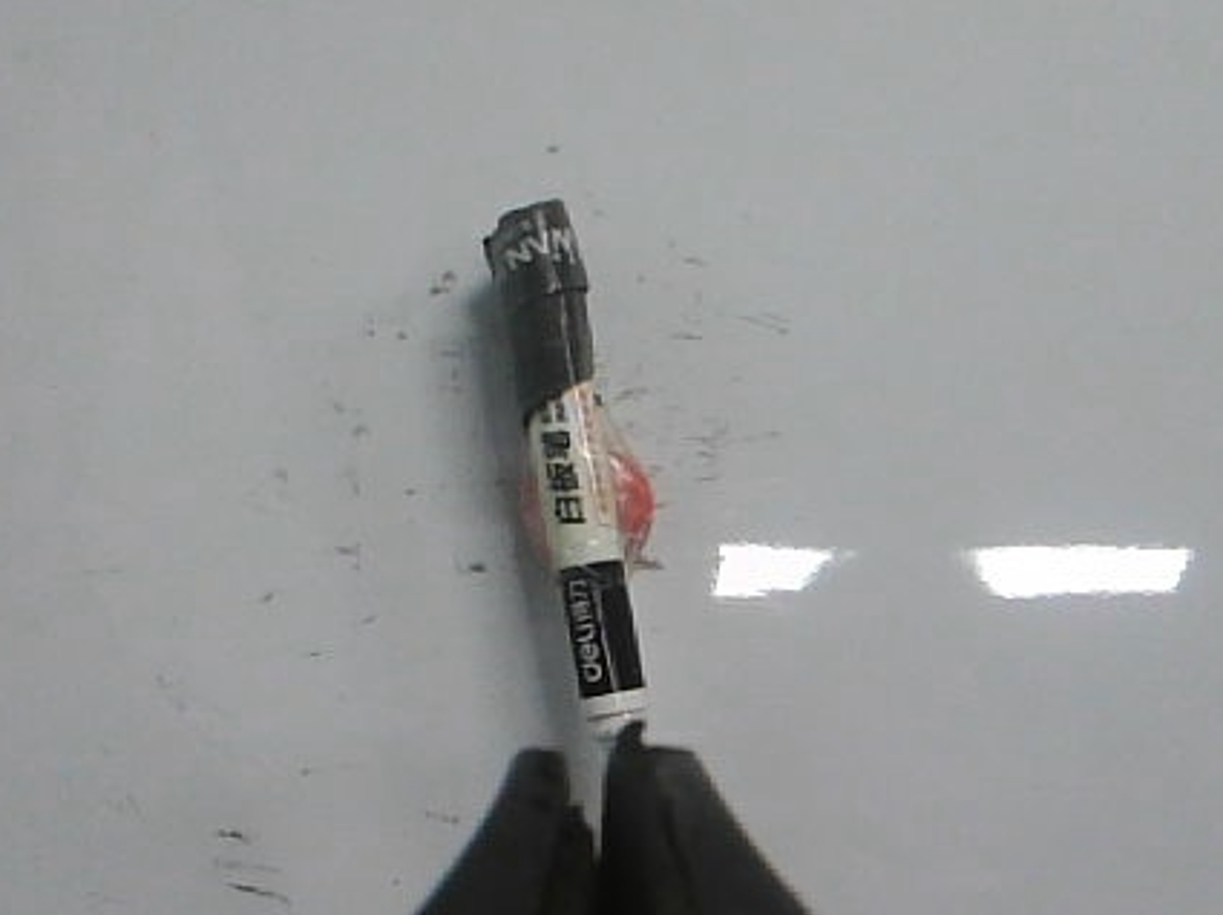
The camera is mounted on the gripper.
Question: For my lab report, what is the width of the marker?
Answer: 0.7 in

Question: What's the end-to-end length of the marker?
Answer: 4.4 in

